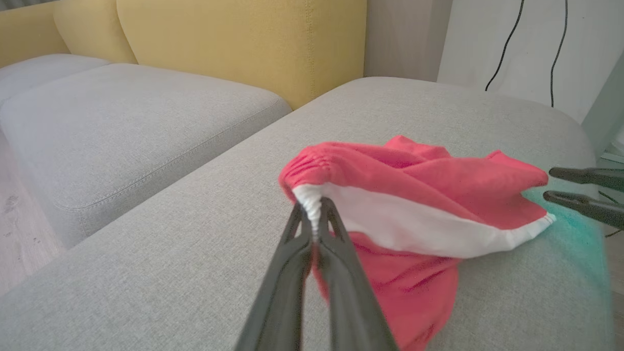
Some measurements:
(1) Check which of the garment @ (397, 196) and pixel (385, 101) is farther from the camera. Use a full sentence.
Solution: Of the garment @ (397, 196) and pixel (385, 101), the one with the larger depth is pixel (385, 101).
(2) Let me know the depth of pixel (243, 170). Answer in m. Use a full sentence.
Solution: The depth of pixel (243, 170) is 0.347 meters.
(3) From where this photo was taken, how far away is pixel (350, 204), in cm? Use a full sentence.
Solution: Pixel (350, 204) appears at a camera distance of 11.2 centimeters.
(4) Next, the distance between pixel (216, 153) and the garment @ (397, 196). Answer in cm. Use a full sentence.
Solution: The distance separating pixel (216, 153) and the garment @ (397, 196) is roughly 49.1 centimeters.
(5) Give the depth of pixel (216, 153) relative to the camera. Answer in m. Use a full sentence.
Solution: Pixel (216, 153) lies at roughly 0.542 meters from the camera.
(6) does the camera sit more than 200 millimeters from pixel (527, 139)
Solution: Yes
